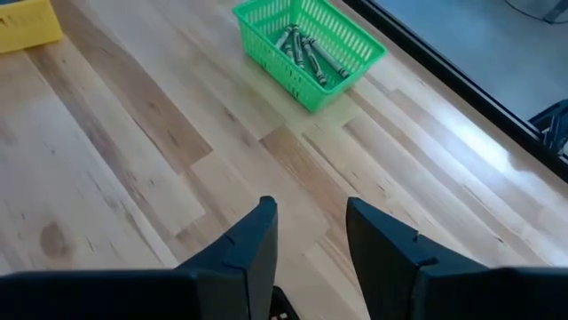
- Along the approach axis only, how far from the fingertips to the green basket at (309, 44)?
- Approximately 32.0 centimeters.
